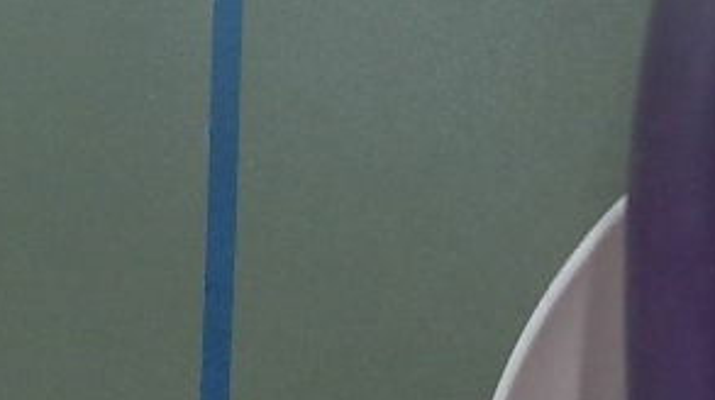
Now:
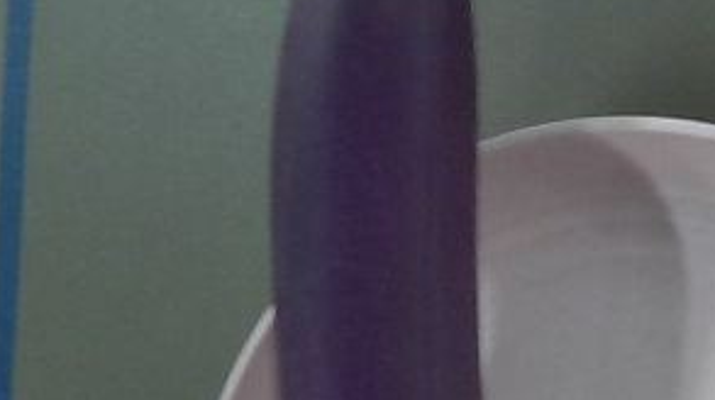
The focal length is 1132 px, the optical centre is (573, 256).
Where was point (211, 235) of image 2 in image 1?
[460, 183]
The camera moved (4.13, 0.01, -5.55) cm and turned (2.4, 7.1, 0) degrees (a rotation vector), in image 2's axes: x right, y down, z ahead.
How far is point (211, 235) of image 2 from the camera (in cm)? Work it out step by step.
In image 1: (460, 183)
Lens distortion: small
With the camera's turn undone = (460, 183) rotated by (-2.4, -7.1, 0) degrees = (316, 230)
Parallax in x = 316 - 211 = 105 px
Pixels from centre = 316 - 573 = -257 px
Depth = (focal length * move right - pixels from centre * move ahead) / parallax = (1132 * 4.13 - (-257) * (-5.55)) / 105 = (4675.16 - 1426.35) / 105 = 3248.81 / 105 = 30.9 cm
